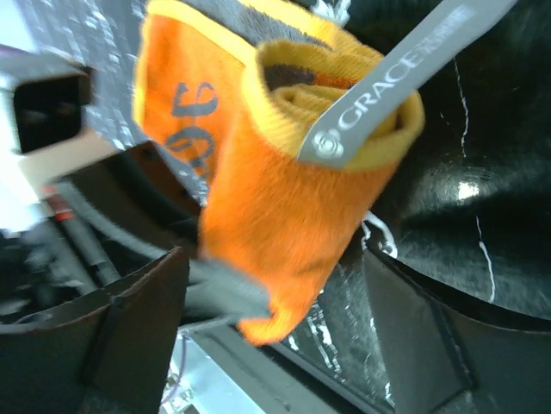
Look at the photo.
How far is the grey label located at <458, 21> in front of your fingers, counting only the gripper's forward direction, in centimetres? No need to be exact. Close to 2 centimetres.
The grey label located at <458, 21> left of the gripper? nope
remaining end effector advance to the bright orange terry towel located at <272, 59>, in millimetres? Approximately 30 millimetres.
